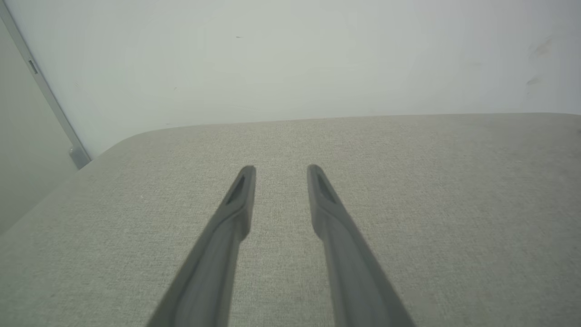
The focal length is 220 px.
Q: What's the distance from my viewpoint to the spot at (475, 47)? Use centimetres.
A: I'd say 58.9 cm.
Q: Now find how far the spot at (177, 95) is from the spot at (463, 93). Use centimetres.
A: Around 86.2 cm, point to point.
Q: Estimate depth: the spot at (118, 100). Use centimetres.
A: That's 68.0 cm.
Q: Say the depth of the spot at (177, 95). Use centimetres.
A: I'd estimate 67.0 cm.
Q: Based on this photo, what's the distance between the spot at (394, 110) and the spot at (475, 47)? Use centimetres.
A: Approximately 26.1 cm.
Q: Camera-to-spot at (520, 53) range? Use centimetres.
A: Depth: 59.1 cm.
Q: Estimate how far from the lens the spot at (394, 110) is. Use centimetres.
A: About 68.5 cm from the camera.
